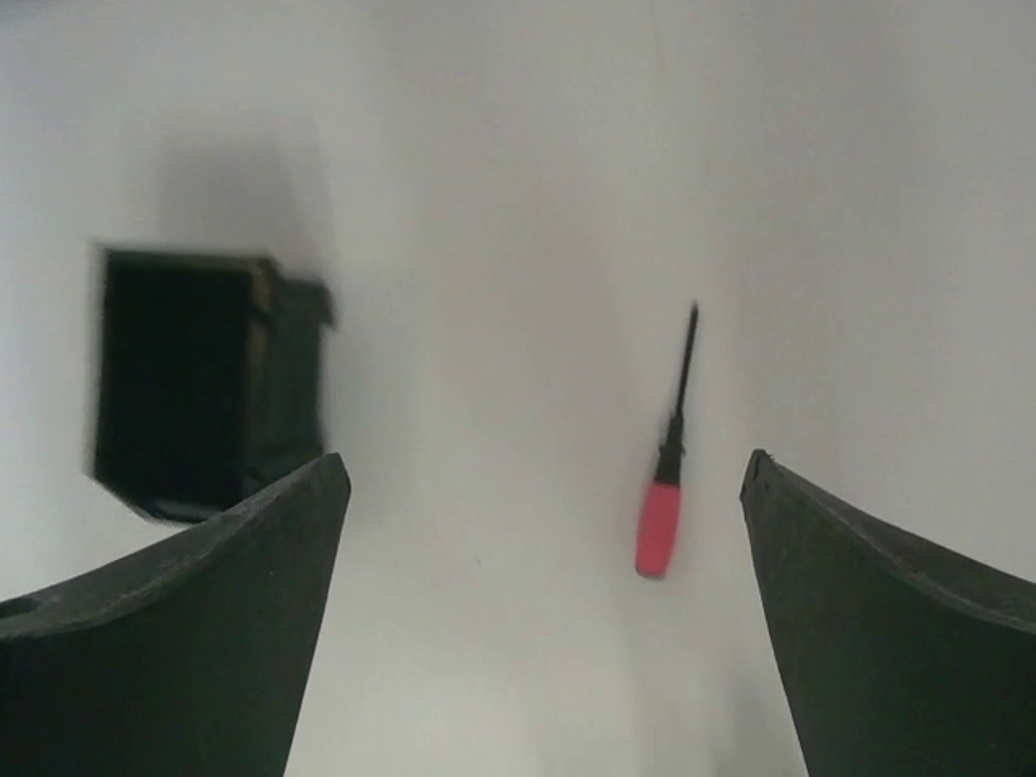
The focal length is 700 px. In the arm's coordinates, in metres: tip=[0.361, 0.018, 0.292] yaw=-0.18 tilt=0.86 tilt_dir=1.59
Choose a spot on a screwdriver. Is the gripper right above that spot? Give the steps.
Screwdriver: at (658, 530)
Spot straight below the gripper: (650, 392)
Error right in the image ~ 0.006 m
Error up in the image ~ -0.080 m
Image right, in the arm's axes = (cos(yaw), sin(yaw)) = (cos(-0.18), sin(-0.18)) = (0.984, -0.179)
Image up, in the arm's axes = (-sin(yaw), cos(yaw)) = (0.179, 0.984)
Move = error right * image right + error up * image up = 0.006 * (0.984, -0.179) + (-0.080) * (0.179, 0.984) = (-0.008, -0.080) m
New position = tip + move = (0.361, 0.018) + (-0.008, -0.080) = (0.353, -0.062) m
Length of the move = sqrt((-0.008)**2 + (-0.080)**2) = 0.080 m
Lined up (within 0.02 m)? 0.080 >= 0.02, so no
